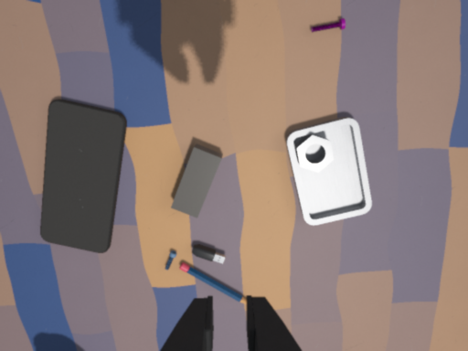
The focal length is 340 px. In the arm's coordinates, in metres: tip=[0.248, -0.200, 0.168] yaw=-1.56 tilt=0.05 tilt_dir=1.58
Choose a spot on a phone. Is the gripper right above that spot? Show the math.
Phone: at (81, 175)
Where the gripper would land: (238, 168)
Offset right in the image ≈ -0.162 m
Offset up in the image ≈ -0.005 m
Image right, in the arm's axes = (cos(yaw), sin(yaw)) = (cos(-1.56), sin(-1.56)) = (0.011, -1.000)
Image up, in the arm's axes = (-sin(yaw), cos(yaw)) = (1.000, 0.011)
Move = offset right × image right + offset up × image up = -0.162 × (0.011, -1.000) + (-0.005) × (1.000, 0.011) = (-0.007, 0.162) m
Goal = tip + move = (0.248, -0.200) + (-0.007, 0.162) = (0.241, -0.038) m
Length of the move = √((-0.007)² + 0.162²) = 0.162 m
Lined up (within 0.02 m)? 0.162 ≥ 0.02, so no
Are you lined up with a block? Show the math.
Block: at (196, 180)
Where the gripper would land: (238, 168)
Offset right in the image ≈ -0.041 m
Offset up in the image ≈ -0.008 m
Image right, in the arm's axes = (cos(yaw), sin(yaw)) = (cos(-1.56), sin(-1.56)) = (0.011, -1.000)
Image up, in the arm's axes = (-sin(yaw), cos(yaw)) = (1.000, 0.011)
Move = offset right × image right + offset up × image up = -0.041 × (0.011, -1.000) + (-0.008) × (1.000, 0.011) = (-0.008, 0.041) m
Goal = tip + move = (0.248, -0.200) + (-0.008, 0.041) = (0.240, -0.159) m
Length of the move = √((-0.008)² + 0.041²) = 0.042 m
Lined up (within 0.02 m)? 0.042 ≥ 0.02, so no
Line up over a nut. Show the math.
Nut: at (321, 159)
Where the gripper would land: (238, 168)
Offset right in the image ≈ 0.082 m
Offset up in the image ≈ 0.013 m
Image right, in the arm's axes = (cos(yaw), sin(yaw)) = (cos(-1.56), sin(-1.56)) = (0.011, -1.000)
Image up, in the arm's axes = (-sin(yaw), cos(yaw)) = (1.000, 0.011)
Move = offset right × image right + offset up × image up = 0.082 × (0.011, -1.000) + 0.013 × (1.000, 0.011) = (0.014, -0.082) m
Goal = tip + move = (0.248, -0.200) + (0.014, -0.082) = (0.262, -0.282) m
Length of the move = √(0.014² + (-0.082)²) = 0.083 m
Lined up already (within 0.02 m)? 0.083 ≥ 0.02, so no
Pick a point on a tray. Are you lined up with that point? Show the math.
Tray: at (337, 179)
Where the gripper would land: (238, 168)
Offset right in the image ≈ 0.103 m
Offset up in the image ≈ -0.010 m
Image right, in the arm's axes = (cos(yaw), sin(yaw)) = (cos(-1.56), sin(-1.56)) = (0.011, -1.000)
Image up, in the arm's axes = (-sin(yaw), cos(yaw)) = (1.000, 0.011)
Move = offset right × image right + offset up × image up = 0.103 × (0.011, -1.000) + (-0.010) × (1.000, 0.011) = (-0.009, -0.103) m
Goal = tip + move = (0.248, -0.200) + (-0.009, -0.103) = (0.239, -0.303) m
Length of the move = √((-0.009)² + (-0.103)²) = 0.103 m
Lined up (within 0.02 m)? 0.103 ≥ 0.02, so no
